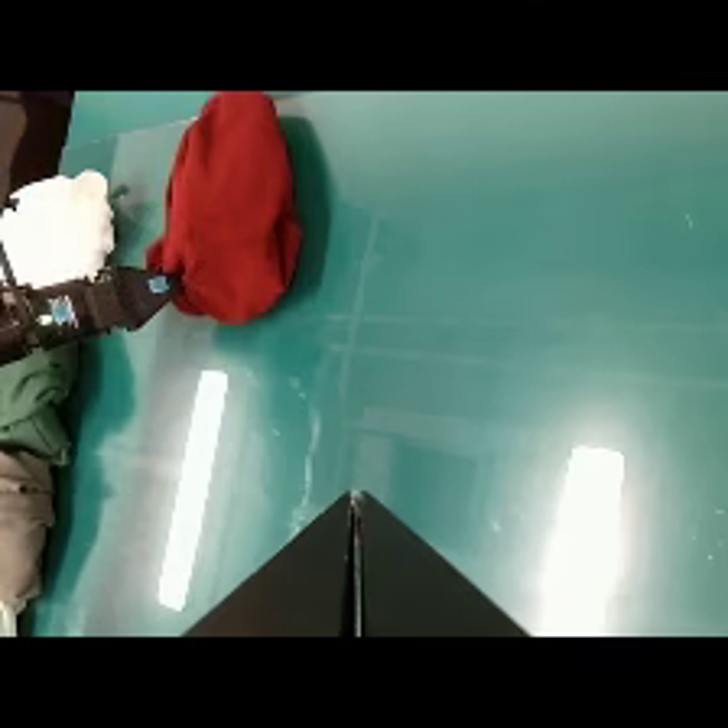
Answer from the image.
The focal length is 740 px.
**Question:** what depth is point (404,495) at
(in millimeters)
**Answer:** The depth is 597 mm.

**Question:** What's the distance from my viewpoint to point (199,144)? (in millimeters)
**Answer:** Its depth is about 653 mm.

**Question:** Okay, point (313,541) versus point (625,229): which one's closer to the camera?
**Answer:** I'd say point (313,541).

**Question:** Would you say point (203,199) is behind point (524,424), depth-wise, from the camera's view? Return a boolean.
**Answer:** true

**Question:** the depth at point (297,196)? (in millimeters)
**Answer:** About 720 mm from the camera.

